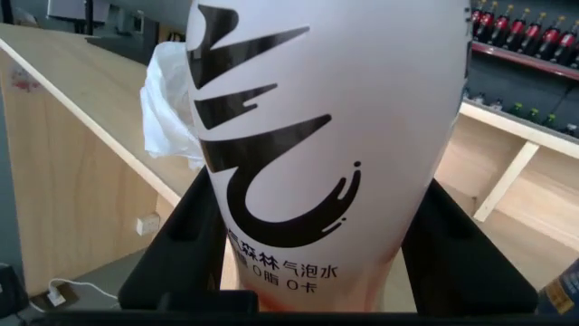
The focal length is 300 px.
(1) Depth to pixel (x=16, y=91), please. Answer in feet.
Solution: 2.8 feet.
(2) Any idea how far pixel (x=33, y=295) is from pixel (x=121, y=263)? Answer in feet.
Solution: 1.1 feet.
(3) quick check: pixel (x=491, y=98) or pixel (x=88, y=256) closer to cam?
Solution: Pixel (x=88, y=256).
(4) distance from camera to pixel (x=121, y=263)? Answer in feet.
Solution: 4.8 feet.
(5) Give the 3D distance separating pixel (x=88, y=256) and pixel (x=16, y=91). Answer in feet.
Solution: 2.5 feet.
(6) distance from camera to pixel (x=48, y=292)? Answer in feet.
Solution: 3.9 feet.
